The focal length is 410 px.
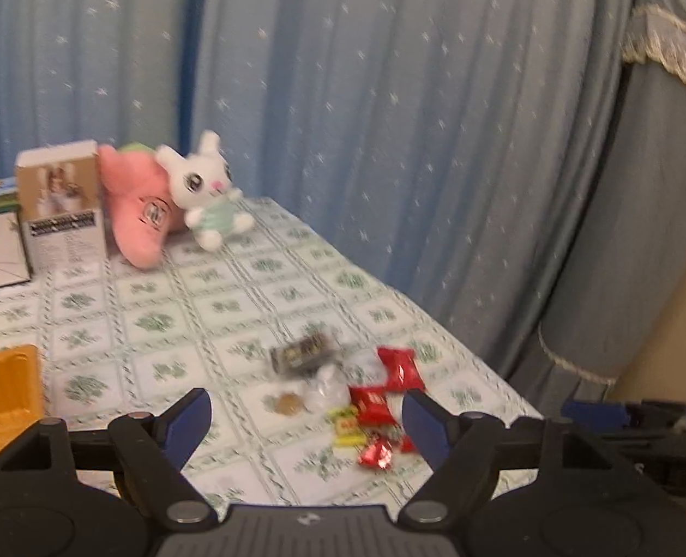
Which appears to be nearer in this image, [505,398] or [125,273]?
[505,398]

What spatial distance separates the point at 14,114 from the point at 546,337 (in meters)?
1.686

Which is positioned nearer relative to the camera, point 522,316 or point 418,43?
point 418,43

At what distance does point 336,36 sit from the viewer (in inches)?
31.90

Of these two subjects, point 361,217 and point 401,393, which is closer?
point 401,393

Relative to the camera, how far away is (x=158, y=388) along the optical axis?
0.399 m

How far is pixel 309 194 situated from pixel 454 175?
42.8 cm

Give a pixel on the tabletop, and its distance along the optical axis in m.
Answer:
(221, 290), 0.568 m

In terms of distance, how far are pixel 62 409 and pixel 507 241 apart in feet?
4.021

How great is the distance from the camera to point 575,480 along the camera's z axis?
63 mm

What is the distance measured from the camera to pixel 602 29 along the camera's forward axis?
0.870 meters

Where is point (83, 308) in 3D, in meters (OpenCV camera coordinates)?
(-0.354, 0.039, 0.478)

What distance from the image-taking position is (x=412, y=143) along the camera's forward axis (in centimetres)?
99.2

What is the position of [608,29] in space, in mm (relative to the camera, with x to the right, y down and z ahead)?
(815, -752, 859)

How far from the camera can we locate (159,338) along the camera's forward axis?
45.9 centimetres

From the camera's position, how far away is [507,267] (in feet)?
4.097

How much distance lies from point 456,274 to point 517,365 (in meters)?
0.468

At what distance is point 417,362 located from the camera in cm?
51.2
